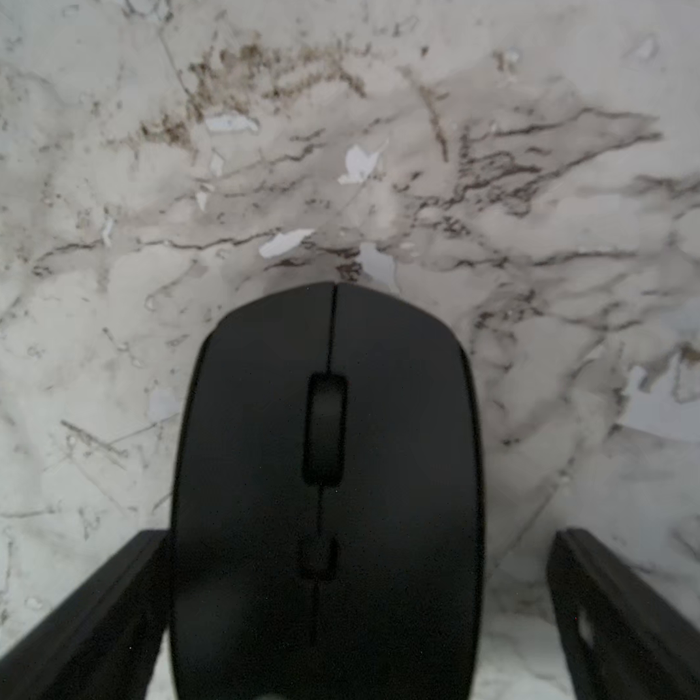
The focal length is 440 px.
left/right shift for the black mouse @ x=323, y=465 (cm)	left by 1.0
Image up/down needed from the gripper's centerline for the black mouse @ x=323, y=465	up
